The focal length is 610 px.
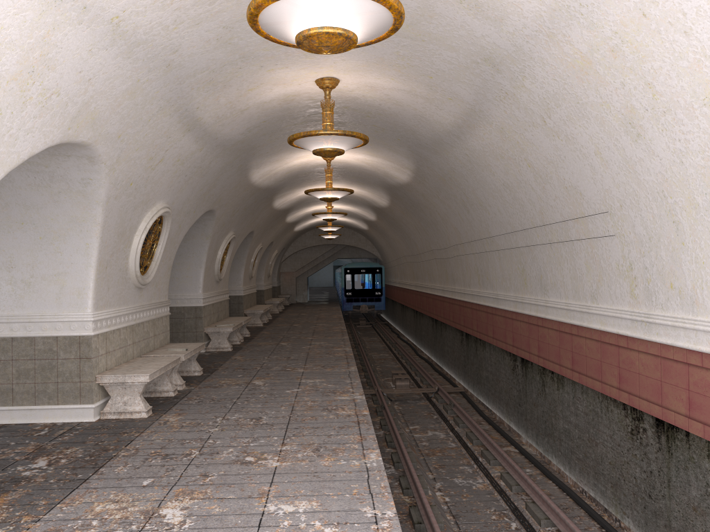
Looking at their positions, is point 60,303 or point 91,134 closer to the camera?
point 91,134

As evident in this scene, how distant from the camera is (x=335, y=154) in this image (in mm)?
7518

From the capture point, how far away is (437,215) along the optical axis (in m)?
13.4

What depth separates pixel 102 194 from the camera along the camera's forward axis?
655cm

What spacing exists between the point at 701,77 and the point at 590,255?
298 centimetres

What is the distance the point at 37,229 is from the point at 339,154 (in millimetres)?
3549

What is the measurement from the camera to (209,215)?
1204 cm

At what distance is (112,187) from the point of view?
6.66 m

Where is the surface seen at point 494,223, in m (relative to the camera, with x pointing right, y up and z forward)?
(2.21, 0.68, 9.78)

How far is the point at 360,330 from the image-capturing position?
2928 cm

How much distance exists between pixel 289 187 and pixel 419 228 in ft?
11.9

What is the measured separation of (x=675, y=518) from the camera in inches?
211

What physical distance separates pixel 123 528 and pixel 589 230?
514cm

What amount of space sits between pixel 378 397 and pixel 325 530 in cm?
861

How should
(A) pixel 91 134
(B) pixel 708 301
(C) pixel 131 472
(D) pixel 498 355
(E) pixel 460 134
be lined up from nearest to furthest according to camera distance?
(B) pixel 708 301
(C) pixel 131 472
(A) pixel 91 134
(E) pixel 460 134
(D) pixel 498 355

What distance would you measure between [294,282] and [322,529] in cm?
2942

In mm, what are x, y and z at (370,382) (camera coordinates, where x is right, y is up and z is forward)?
(364, -2711, 14351)

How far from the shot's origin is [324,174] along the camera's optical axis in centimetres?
1479

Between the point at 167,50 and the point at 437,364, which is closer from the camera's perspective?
the point at 167,50

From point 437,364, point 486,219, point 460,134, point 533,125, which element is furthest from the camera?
point 437,364

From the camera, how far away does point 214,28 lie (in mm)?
5397

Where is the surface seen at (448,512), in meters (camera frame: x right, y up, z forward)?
(1.08, -2.83, 7.04)
